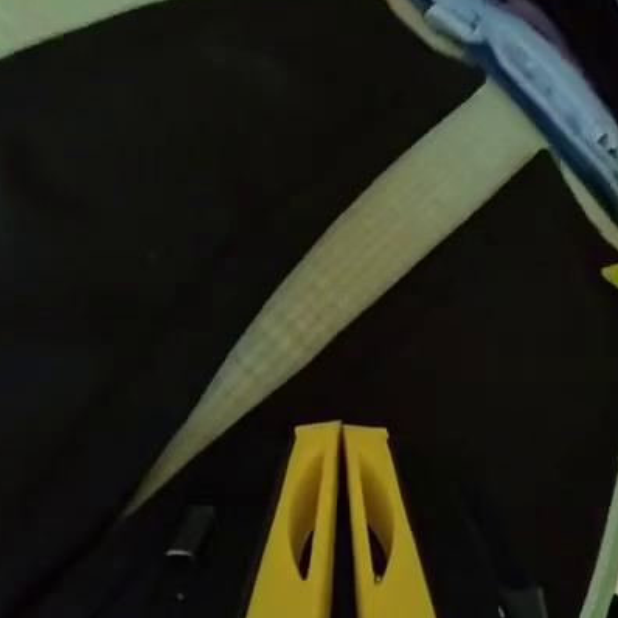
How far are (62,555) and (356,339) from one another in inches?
7.20

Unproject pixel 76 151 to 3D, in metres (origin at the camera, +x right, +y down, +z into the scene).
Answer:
(-0.127, -0.095, 0.227)

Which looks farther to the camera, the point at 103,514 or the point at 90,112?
the point at 90,112

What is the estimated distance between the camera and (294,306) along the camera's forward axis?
0.793 feet

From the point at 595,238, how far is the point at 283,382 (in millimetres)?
441

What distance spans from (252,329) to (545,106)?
533 millimetres

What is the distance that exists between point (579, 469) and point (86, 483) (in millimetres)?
334

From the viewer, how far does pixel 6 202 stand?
197 millimetres

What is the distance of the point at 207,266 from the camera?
0.23 m

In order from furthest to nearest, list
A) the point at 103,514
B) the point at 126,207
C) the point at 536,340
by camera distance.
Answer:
the point at 536,340 → the point at 126,207 → the point at 103,514

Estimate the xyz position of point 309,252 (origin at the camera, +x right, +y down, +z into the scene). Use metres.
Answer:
(0.000, -0.034, 0.264)

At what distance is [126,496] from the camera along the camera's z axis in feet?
0.53

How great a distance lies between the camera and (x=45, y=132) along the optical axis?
8.84 inches

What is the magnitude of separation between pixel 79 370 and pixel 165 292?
0.06m

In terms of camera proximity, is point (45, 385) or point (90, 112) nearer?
point (45, 385)

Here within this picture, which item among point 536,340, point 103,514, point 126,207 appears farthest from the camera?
point 536,340

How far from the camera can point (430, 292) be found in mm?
288

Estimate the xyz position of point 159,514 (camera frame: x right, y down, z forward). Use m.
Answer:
(-0.064, 0.081, 0.161)

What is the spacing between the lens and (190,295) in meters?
0.22

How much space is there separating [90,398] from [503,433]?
244mm

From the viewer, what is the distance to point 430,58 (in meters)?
0.47

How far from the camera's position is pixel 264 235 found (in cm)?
25.5
